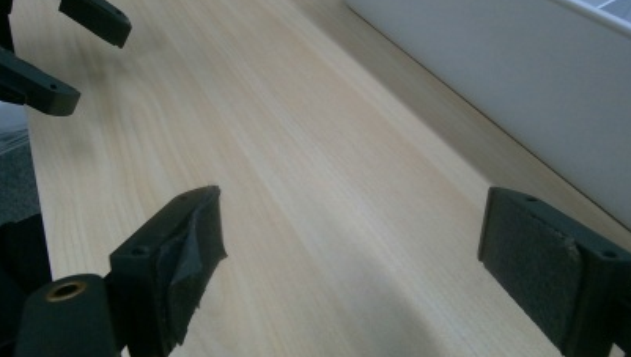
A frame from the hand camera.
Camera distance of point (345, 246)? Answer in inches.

6.4 inches.

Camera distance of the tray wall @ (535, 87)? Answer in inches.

6.0 inches.

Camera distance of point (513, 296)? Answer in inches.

3.3 inches.

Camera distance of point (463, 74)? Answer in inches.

7.6 inches.

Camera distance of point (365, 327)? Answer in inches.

5.6 inches.

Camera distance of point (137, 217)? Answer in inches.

7.1 inches.

